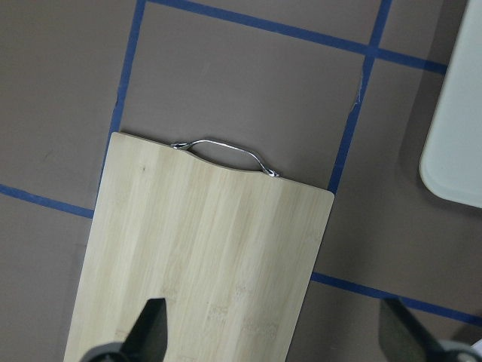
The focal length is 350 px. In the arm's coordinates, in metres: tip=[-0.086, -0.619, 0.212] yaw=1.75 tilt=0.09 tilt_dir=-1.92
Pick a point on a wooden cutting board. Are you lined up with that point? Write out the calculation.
Wooden cutting board: at (215, 239)
Going straight down, the gripper lands at: (272, 224)
Error right in the picture ≈ -0.061 m
Error up in the picture ≈ -0.016 m
Picture right, in the arm's axes = (cos(yaw), sin(yaw)) = (cos(1.75), sin(1.75)) = (-0.178, 0.984)
Picture up, in the arm's axes = (-sin(yaw), cos(yaw)) = (-0.984, -0.178)
Move = error right × picture right + error up × picture up = -0.061 × (-0.178, 0.984) + (-0.016) × (-0.984, -0.178) = (0.027, -0.057) m
New position = tip + move = (-0.086, -0.619) + (0.027, -0.057) = (-0.059, -0.676) m
Length of the move = √(0.027² + (-0.057)²) = 0.063 m
Lined up (within 0.02 m)? 0.063 ≥ 0.02, so no
